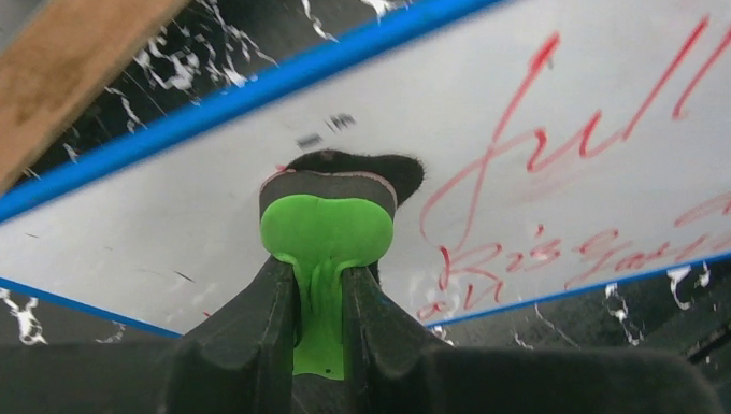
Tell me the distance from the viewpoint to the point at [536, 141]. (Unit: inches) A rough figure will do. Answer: about 5 in
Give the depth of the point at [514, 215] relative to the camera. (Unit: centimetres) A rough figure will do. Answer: about 17 cm
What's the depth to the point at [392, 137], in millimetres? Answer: about 121 mm
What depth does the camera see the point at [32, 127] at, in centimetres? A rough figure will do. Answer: about 28 cm
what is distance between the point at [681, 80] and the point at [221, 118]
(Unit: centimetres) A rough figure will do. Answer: about 11 cm
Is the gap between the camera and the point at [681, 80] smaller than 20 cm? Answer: yes
